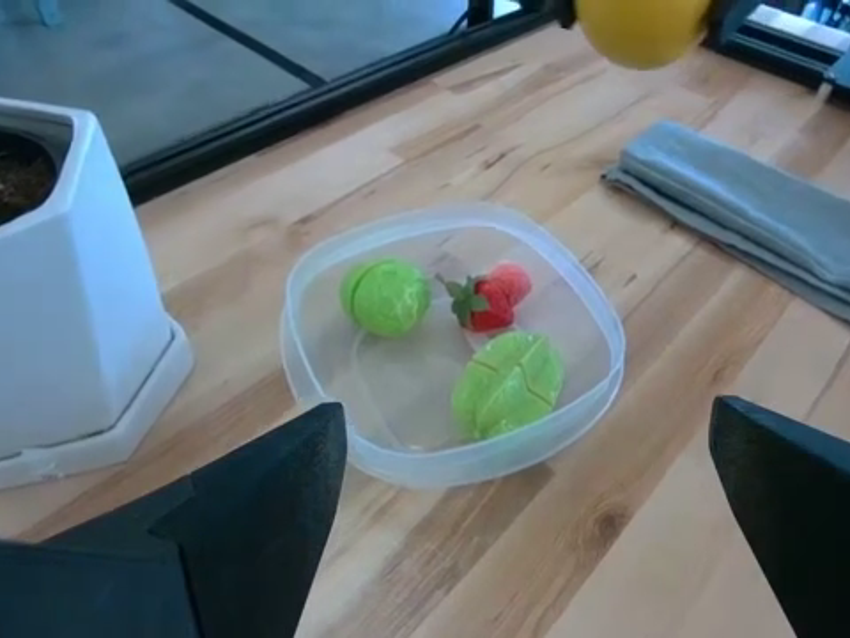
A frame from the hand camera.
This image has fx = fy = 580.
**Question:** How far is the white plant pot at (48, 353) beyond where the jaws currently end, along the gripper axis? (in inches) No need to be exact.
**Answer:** 5 in.

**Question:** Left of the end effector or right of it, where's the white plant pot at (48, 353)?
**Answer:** Left.

